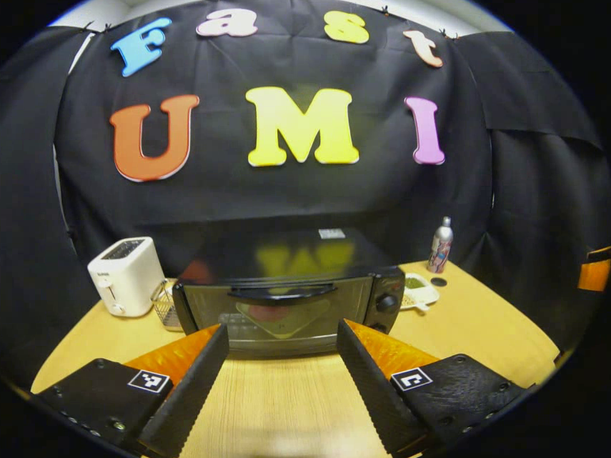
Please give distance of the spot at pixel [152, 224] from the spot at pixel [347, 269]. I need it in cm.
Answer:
Roughly 57.2 cm.
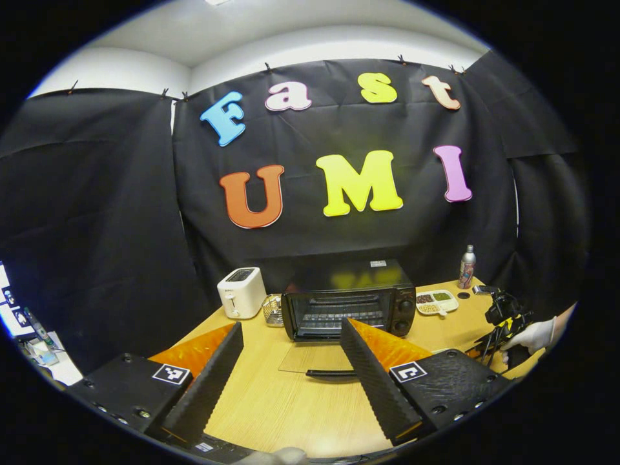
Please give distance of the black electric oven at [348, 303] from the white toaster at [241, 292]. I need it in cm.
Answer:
Roughly 34.3 cm.
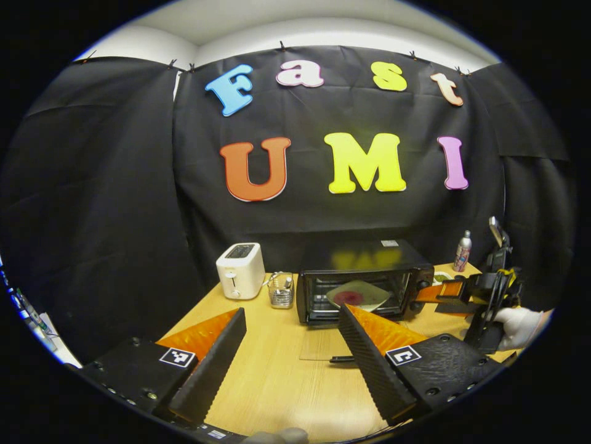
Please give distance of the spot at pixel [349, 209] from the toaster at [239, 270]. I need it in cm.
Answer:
Roughly 47.8 cm.
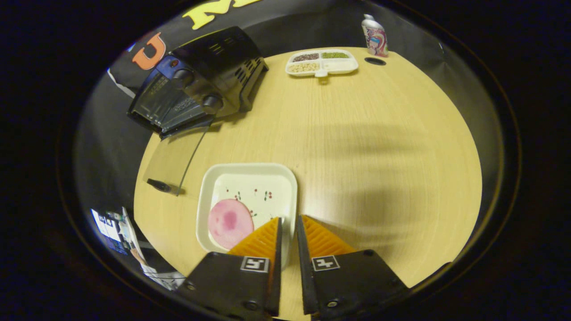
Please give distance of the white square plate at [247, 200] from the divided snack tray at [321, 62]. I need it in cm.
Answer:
Roughly 31.9 cm.
